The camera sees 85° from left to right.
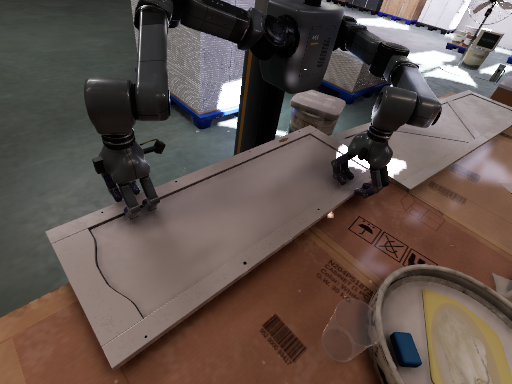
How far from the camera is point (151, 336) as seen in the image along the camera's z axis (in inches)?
18.47

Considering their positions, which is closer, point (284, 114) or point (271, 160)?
point (271, 160)

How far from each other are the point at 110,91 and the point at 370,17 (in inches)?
430.01

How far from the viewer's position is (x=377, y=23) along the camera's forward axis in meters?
8.352

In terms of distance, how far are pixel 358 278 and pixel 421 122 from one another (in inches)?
15.48

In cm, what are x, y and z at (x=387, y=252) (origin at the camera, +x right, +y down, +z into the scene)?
(34.0, 15.6, 72.6)

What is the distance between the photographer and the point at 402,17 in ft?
29.712

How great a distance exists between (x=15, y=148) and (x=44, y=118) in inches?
16.92

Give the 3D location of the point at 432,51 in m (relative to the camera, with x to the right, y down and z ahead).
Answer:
(4.065, -3.236, 6.461)

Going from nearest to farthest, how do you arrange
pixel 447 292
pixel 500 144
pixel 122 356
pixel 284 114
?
pixel 122 356 → pixel 447 292 → pixel 500 144 → pixel 284 114

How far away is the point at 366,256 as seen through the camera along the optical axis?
0.706 meters

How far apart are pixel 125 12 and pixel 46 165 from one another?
14.935 feet

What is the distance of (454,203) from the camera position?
92.7 cm

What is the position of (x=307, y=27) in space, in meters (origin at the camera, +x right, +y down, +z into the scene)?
(0.182, -0.581, 0.990)

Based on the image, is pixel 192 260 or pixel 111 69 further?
pixel 111 69

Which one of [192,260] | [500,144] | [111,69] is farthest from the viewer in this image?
[111,69]

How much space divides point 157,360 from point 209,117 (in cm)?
217.4

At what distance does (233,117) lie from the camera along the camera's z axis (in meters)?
2.722

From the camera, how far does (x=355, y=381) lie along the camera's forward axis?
0.493 m

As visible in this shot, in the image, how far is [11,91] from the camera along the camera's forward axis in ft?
8.152

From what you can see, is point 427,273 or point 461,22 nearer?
point 427,273

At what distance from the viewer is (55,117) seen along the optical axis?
7.494 ft

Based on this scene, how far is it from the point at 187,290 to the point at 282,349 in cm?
20.7
